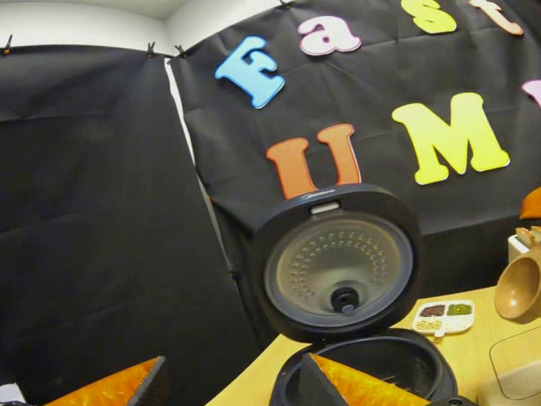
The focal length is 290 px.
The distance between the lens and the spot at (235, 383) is 18.4 inches.
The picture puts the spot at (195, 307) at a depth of 36.8 inches.
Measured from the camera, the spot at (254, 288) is 13.7 inches away.
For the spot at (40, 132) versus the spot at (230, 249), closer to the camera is the spot at (40, 132).
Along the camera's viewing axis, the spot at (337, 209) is 11.4 inches out.
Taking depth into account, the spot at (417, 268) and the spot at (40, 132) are 39.2 inches apart.
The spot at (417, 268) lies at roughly 12.1 inches from the camera.
